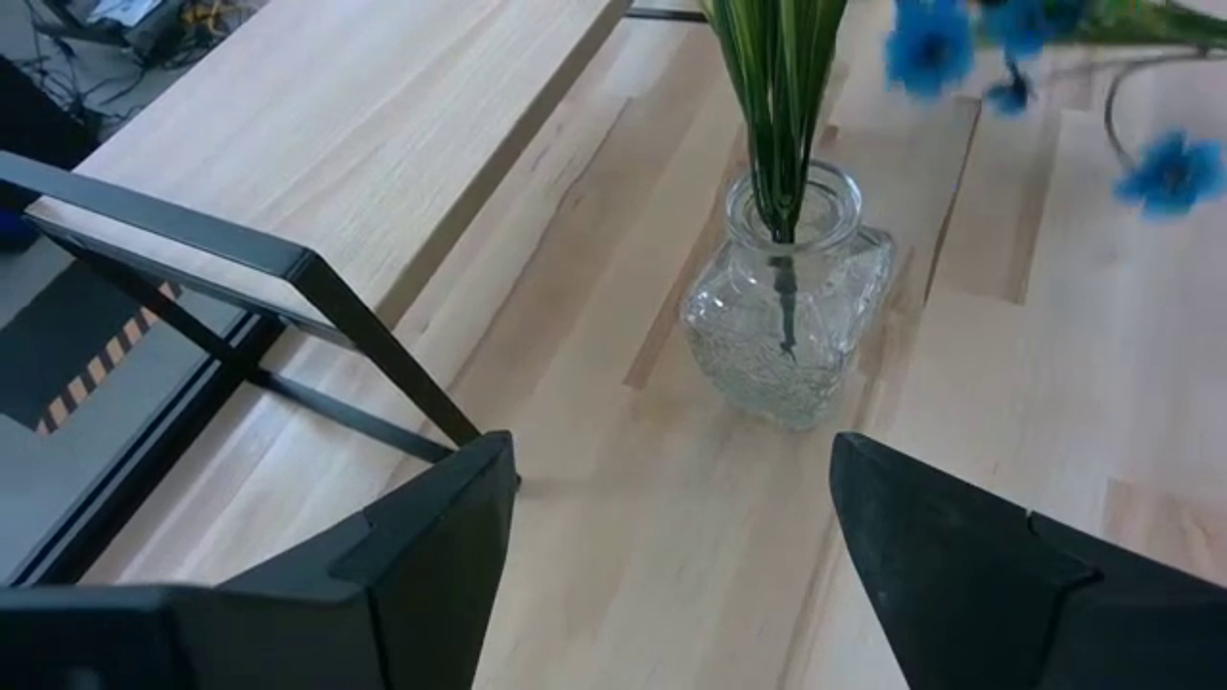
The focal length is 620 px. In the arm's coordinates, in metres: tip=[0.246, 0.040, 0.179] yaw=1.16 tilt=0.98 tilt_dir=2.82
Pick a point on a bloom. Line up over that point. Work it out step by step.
Bloom: at (1174, 179)
Where the gripper would land: (704, 652)
Gap right in the picture ≈ 0.268 m
Gap up in the picture ≈ 0.215 m
Picture right, in the arm's axes = (cos(yaw), sin(yaw)) = (cos(1.16), sin(1.16)) = (0.399, 0.917)
Picture up, in the arm's axes = (-sin(yaw), cos(yaw)) = (-0.917, 0.399)
Move = gap right × picture right + gap up × picture up = 0.268 × (0.399, 0.917) + 0.215 × (-0.917, 0.399) = (-0.090, 0.332) m
New position = tip + move = (0.246, 0.040) + (-0.090, 0.332) = (0.156, 0.372) m
Length of the move = √((-0.090)² + 0.332²) = 0.344 m
Lined up to begin with (within 0.02 m)? 0.344 ≥ 0.02, so no
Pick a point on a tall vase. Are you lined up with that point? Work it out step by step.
Tall vase: at (781, 303)
Where the gripper would land: (704, 652)
Gap right in the picture ≈ 0.039 m
Gap up in the picture ≈ 0.094 m
Picture right, in the arm's axes = (cos(yaw), sin(yaw)) = (cos(1.16), sin(1.16)) = (0.399, 0.917)
Picture up, in the arm's axes = (-sin(yaw), cos(yaw)) = (-0.917, 0.399)
Move = gap right × picture right + gap up × picture up = 0.039 × (0.399, 0.917) + 0.094 × (-0.917, 0.399) = (-0.071, 0.073) m
New position = tip + move = (0.246, 0.040) + (-0.071, 0.073) = (0.175, 0.113) m
Length of the move = √((-0.071)² + 0.073²) = 0.102 m
Lined up (within 0.02 m)? 0.102 ≥ 0.02, so no
